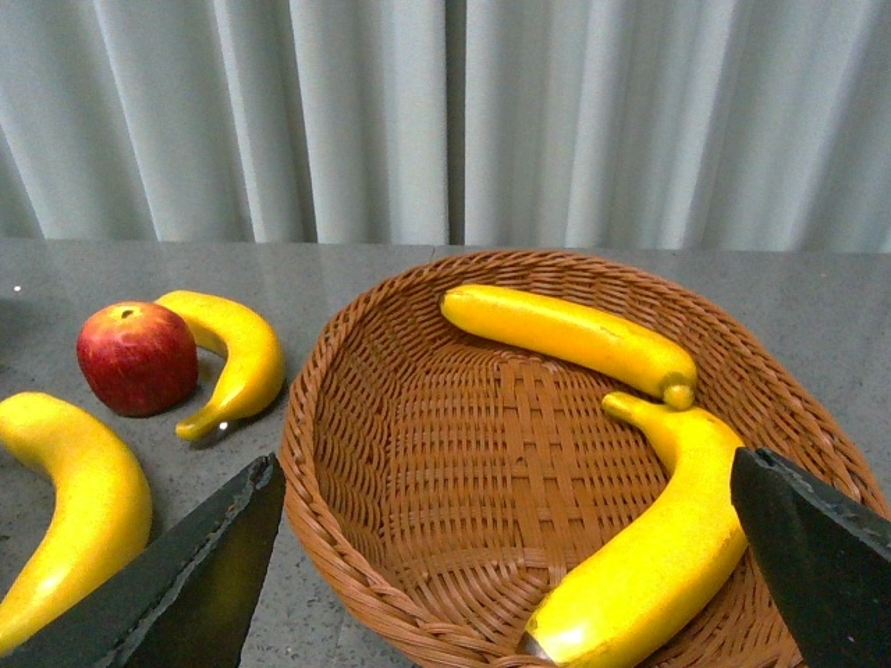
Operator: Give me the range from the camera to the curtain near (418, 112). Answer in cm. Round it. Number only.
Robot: 57
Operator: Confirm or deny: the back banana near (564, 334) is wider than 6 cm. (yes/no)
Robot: No.
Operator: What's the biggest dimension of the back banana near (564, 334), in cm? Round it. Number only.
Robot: 18
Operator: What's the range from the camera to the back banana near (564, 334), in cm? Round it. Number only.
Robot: 37
